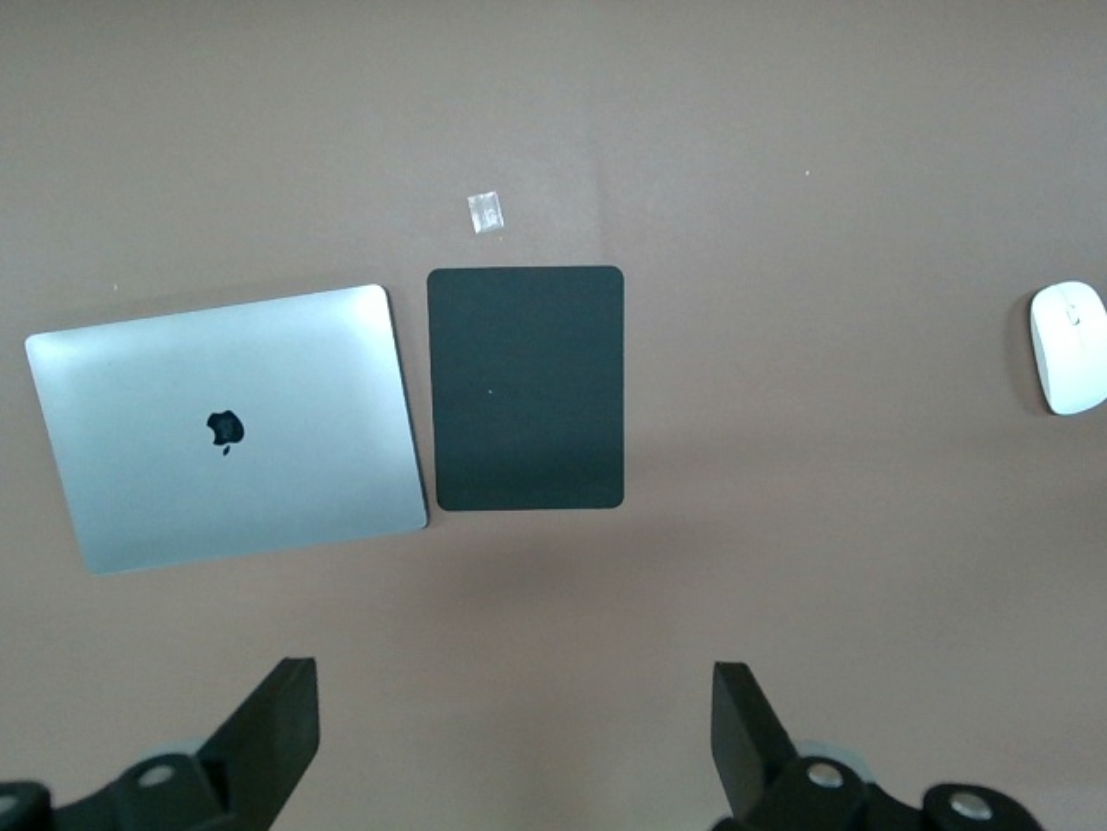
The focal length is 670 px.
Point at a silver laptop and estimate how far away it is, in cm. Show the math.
Position in the image: (244, 428)
Edge pixels: (56, 457), (405, 405)
Apparent size = sqrt((405 - 56)^2 + (457 - 405)^2) = 353 px
Actual size: about 30.0 cm
Depth = focal length * actual size / apparent size = 670 * 30.0 / 353 = 56.9 cm
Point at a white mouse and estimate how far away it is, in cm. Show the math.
Position in the image: (1066, 310)
Edge pixels: (1068, 283), (1068, 414)
Apparent size = 414 - 283 = 131 px
Actual size: about 11.1 cm
Depth = focal length * actual size / apparent size = 670 * 11.1 / 131 = 56.8 cm
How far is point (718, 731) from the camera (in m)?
0.141
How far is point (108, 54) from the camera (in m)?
0.525
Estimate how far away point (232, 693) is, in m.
0.613
